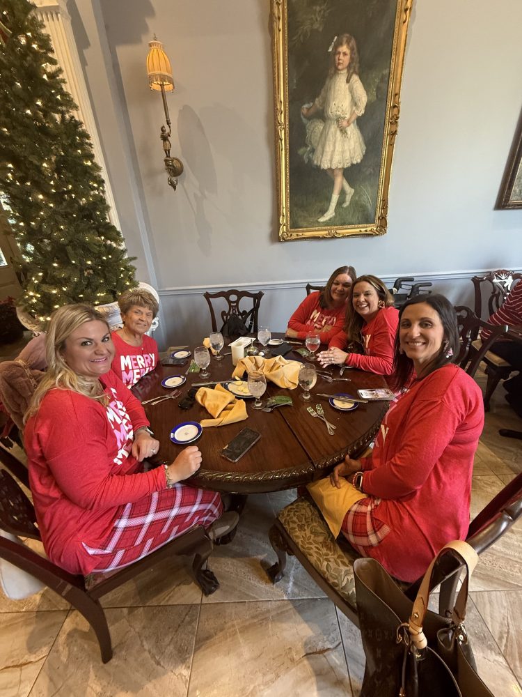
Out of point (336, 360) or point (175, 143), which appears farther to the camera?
point (175, 143)

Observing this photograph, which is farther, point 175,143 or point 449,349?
point 175,143

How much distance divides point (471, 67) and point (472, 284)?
202 cm

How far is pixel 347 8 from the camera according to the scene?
2.38 m

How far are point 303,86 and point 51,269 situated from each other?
8.70 ft

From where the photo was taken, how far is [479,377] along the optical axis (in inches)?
123

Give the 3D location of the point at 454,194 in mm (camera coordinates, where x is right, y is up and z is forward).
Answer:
(2025, 1617, 3047)

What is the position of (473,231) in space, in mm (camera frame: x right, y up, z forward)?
(2341, 1291, 3199)

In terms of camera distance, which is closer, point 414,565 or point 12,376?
point 414,565

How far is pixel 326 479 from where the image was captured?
3.95 feet

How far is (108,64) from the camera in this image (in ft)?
8.08

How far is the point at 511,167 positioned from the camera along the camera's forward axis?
2.93 m

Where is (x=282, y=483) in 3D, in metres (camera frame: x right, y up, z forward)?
(0.08, -0.48, 1.04)

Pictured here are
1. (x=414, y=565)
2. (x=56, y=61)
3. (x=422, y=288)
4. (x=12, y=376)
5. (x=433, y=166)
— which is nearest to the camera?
(x=414, y=565)

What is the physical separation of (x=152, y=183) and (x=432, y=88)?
2.76 metres

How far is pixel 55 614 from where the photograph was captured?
4.57ft

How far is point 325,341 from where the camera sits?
2193mm

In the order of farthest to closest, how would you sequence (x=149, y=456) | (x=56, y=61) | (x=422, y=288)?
(x=422, y=288) → (x=56, y=61) → (x=149, y=456)

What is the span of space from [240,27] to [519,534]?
4193 millimetres

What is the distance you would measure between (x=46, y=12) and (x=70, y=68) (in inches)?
13.0

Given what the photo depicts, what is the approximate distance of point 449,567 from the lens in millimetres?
607

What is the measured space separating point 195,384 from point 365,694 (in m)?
1.29

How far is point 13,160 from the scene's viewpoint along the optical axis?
6.79ft
